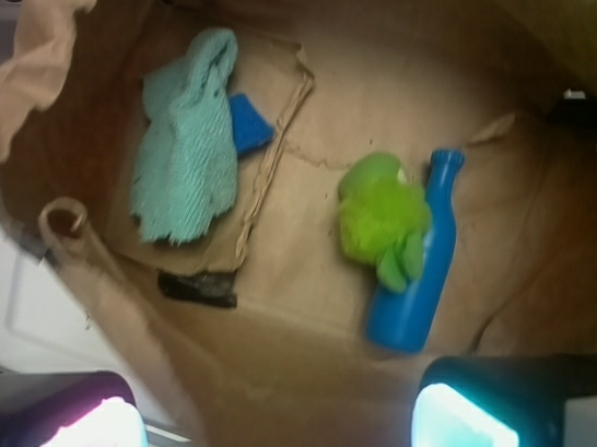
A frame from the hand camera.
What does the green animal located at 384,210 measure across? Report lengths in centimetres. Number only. 4.4
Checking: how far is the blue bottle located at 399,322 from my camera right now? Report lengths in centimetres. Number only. 18.3
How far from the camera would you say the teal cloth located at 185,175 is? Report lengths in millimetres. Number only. 170
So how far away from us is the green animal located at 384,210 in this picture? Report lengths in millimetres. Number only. 172
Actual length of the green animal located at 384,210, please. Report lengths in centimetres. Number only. 7.0
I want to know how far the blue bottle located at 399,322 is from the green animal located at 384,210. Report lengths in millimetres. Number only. 58
